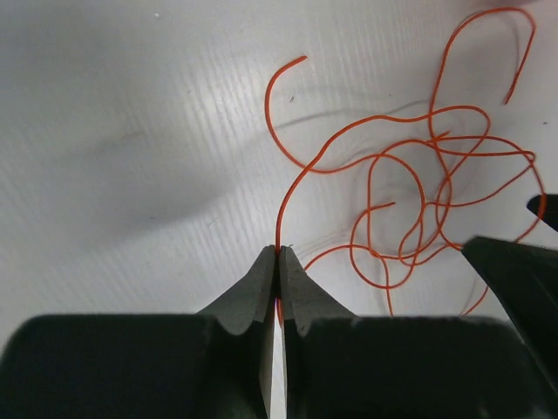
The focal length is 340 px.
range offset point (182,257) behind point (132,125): 0.029 meters
